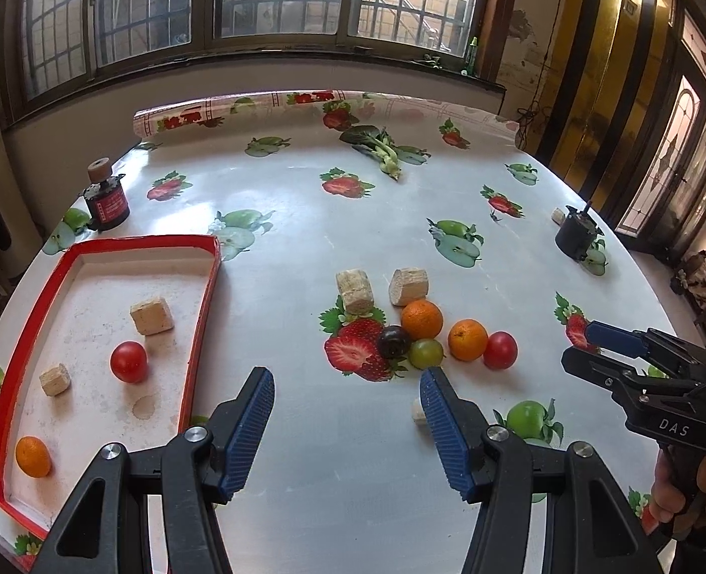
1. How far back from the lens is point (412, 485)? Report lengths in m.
0.180 m, roughly.
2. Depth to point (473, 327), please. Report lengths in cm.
About 24.4 cm from the camera.
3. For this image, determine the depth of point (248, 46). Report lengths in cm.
Roughly 101.8 cm from the viewpoint.
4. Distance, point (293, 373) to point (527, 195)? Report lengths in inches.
About 21.2 in apart.
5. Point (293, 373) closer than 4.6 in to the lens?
no
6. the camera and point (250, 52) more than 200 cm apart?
no
